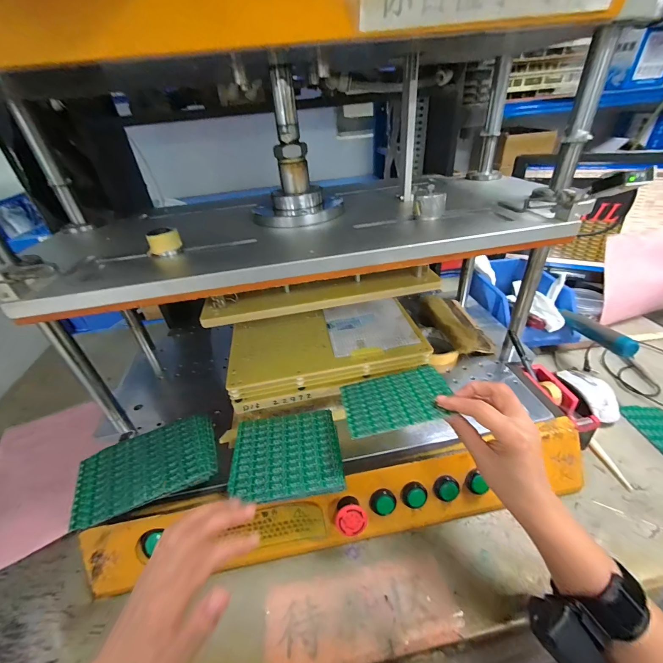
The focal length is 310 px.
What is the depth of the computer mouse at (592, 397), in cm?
55.5
